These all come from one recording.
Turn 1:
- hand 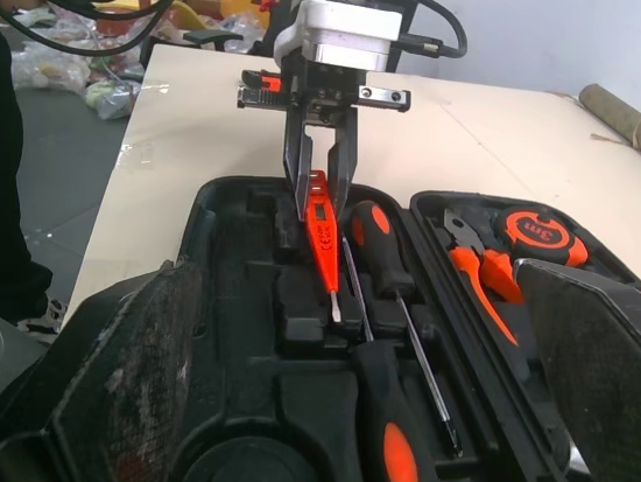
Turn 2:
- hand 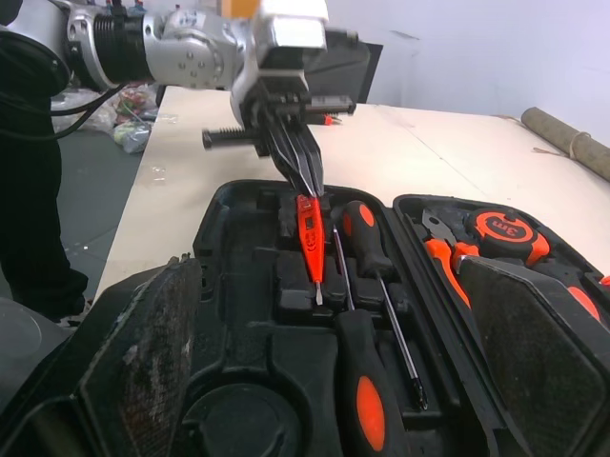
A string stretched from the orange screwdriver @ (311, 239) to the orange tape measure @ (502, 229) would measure 170 mm.
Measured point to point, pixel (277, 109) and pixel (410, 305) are 163 mm apart.
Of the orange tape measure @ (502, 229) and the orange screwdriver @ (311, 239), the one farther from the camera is the orange tape measure.
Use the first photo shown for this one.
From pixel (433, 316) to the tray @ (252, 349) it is 98 mm.
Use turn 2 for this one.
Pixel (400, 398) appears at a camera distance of 176 mm.
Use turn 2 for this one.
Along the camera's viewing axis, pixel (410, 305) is 222 mm out.
